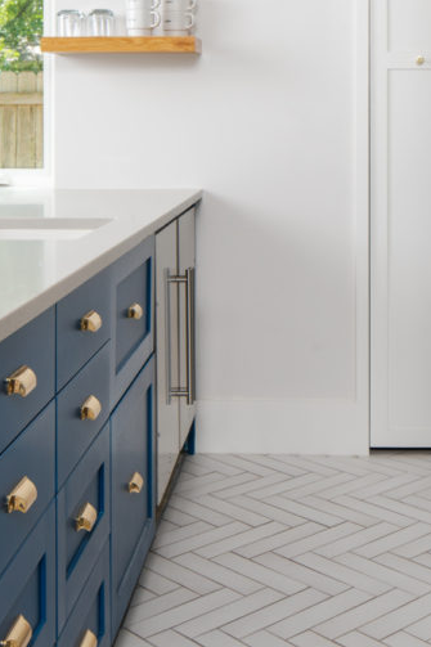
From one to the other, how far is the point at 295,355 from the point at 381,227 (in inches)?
20.3

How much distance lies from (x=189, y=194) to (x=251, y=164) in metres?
0.34

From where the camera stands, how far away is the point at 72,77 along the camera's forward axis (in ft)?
11.6

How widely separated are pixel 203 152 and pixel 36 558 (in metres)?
2.24

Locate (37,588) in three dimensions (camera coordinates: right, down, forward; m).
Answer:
(-0.24, 0.36, 1.53)

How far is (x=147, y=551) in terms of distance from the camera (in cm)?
253

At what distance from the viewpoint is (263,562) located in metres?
2.73

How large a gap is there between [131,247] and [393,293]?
1.65m

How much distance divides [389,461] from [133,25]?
1.62m

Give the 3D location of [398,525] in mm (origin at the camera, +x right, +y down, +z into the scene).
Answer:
(496, 543, 2973)

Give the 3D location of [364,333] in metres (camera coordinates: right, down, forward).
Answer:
(0.49, 0.03, 3.58)

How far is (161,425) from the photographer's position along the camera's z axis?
2676 mm

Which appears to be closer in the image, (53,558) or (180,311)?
(53,558)

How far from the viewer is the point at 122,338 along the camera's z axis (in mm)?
2163

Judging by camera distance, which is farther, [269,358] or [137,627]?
[269,358]

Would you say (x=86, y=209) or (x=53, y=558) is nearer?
(x=53, y=558)

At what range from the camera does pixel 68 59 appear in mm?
3541

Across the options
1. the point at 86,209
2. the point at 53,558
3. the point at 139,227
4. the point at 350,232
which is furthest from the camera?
the point at 350,232

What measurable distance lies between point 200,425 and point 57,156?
1.01 meters

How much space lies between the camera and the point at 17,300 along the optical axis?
133cm

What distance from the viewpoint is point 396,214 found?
3505mm

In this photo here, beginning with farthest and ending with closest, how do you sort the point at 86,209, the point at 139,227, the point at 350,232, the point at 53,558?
the point at 350,232, the point at 86,209, the point at 139,227, the point at 53,558

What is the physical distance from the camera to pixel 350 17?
11.2 ft
